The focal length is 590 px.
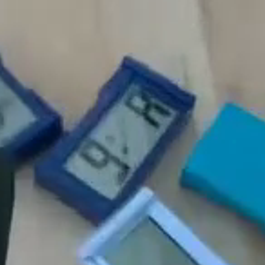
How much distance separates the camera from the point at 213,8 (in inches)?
10.80

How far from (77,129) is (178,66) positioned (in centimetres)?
6.0

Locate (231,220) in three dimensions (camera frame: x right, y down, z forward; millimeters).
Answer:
(37, 32, 228)

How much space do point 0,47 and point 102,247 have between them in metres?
0.102

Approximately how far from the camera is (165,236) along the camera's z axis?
0.690ft

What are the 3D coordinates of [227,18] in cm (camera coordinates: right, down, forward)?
(4.4, -5.3, 27.2)

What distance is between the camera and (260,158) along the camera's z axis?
0.735 ft

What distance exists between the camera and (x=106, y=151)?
223mm

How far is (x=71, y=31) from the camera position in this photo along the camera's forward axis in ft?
0.857

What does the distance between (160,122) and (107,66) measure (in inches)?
1.58

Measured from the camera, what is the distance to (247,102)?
252 mm

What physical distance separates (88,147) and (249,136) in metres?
0.061

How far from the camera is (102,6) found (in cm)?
26.9

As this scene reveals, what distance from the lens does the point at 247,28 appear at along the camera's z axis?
0.270 meters

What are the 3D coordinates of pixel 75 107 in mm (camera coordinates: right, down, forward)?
(-24, -11, 243)

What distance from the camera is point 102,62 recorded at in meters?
0.255
